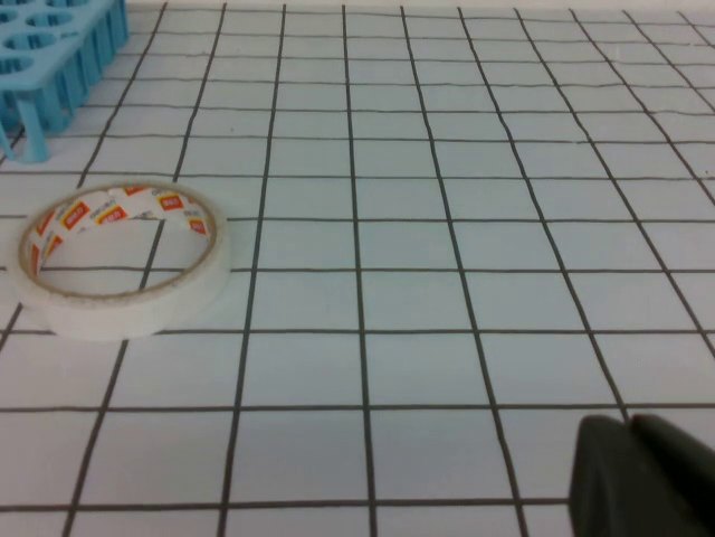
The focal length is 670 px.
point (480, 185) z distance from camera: 384 mm.
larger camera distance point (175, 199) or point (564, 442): Point (175, 199).
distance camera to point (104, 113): 426 mm.
